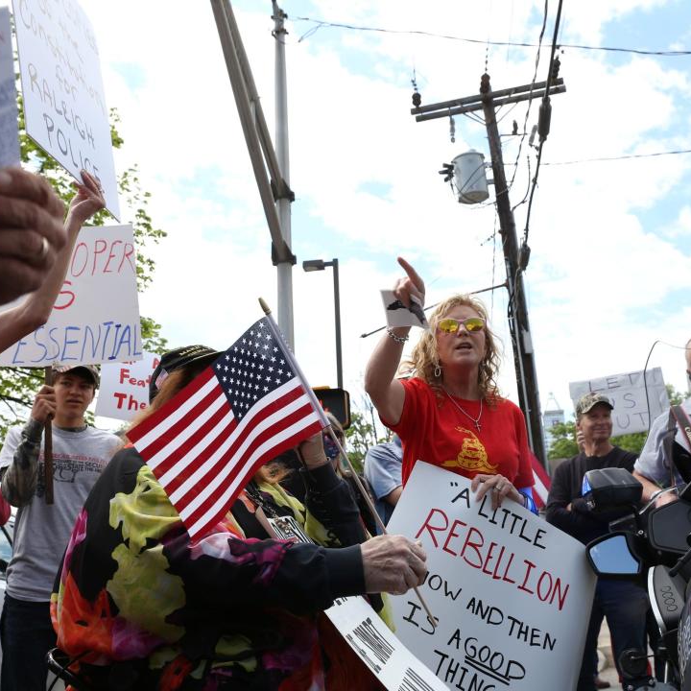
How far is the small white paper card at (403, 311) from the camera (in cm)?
307.6
